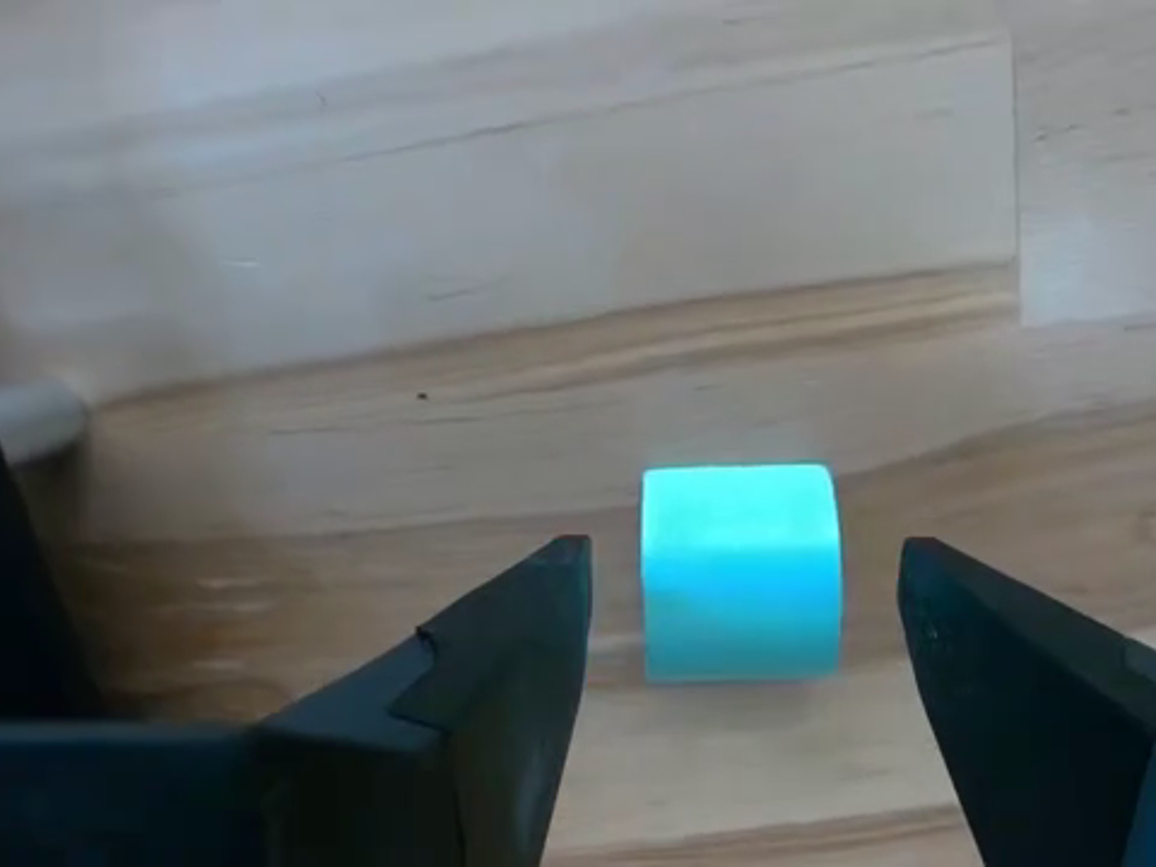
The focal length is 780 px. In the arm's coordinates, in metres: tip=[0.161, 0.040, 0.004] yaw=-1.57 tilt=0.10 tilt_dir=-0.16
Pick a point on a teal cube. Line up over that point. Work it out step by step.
Teal cube: at (738, 571)
Spot straight below the gripper: (761, 575)
Error right in the picture ≈ -0.003 m
Error up in the picture ≈ 0.000 m
Picture right, in the arm's axes = (cos(yaw), sin(yaw)) = (cos(-1.57), sin(-1.57)) = (0.001, -1.000)
Picture up, in the arm's axes = (-sin(yaw), cos(yaw)) = (1.000, 0.001)
Move = error right × picture right + error up × picture up = -0.003 × (0.001, -1.000) + 0.000 × (1.000, 0.001) = (0.000, 0.003) m
Goal = tip + move = (0.161, 0.040) + (0.000, 0.003) = (0.161, 0.043) m
Distance to move = √(0.000² + 0.003²) = 0.003 m
Lined up before the move (within 0.02 m)? 0.003 < 0.02, so yes
